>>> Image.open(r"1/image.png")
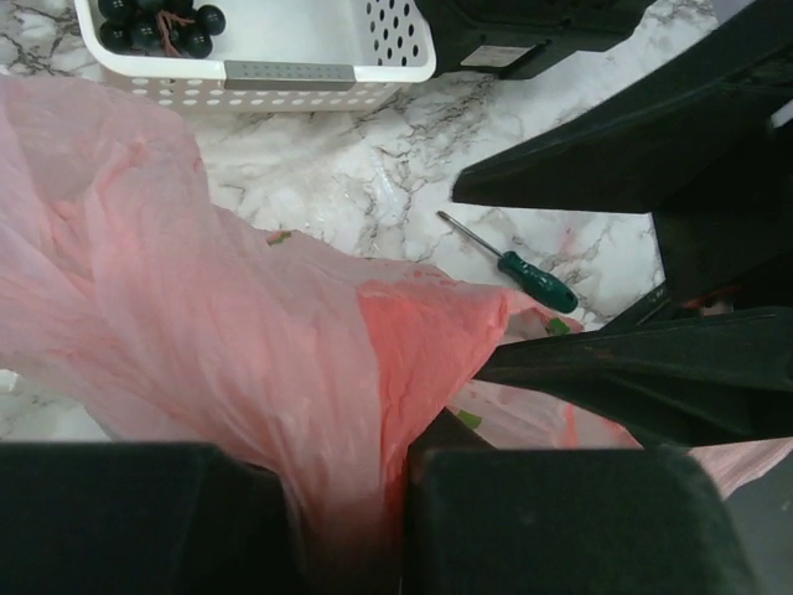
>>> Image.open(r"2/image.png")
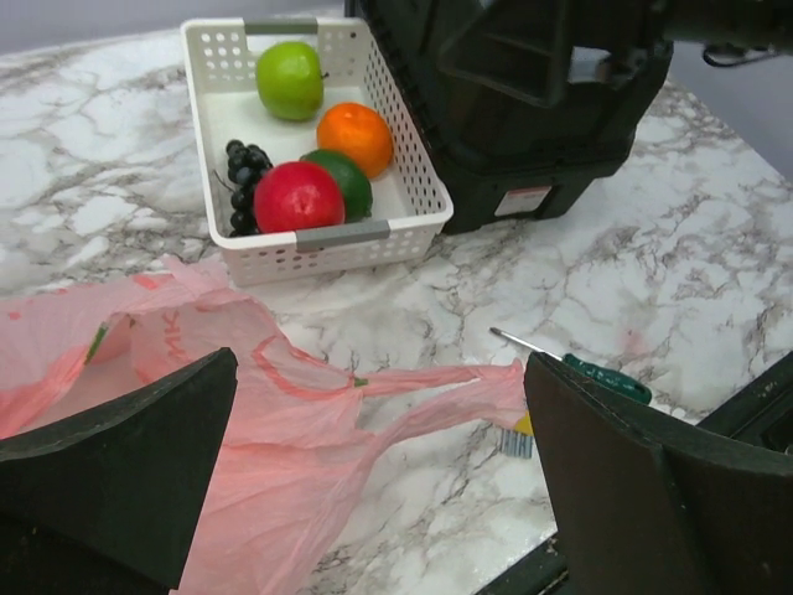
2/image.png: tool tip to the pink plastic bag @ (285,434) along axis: 2.4 inches
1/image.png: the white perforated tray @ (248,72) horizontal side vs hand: left
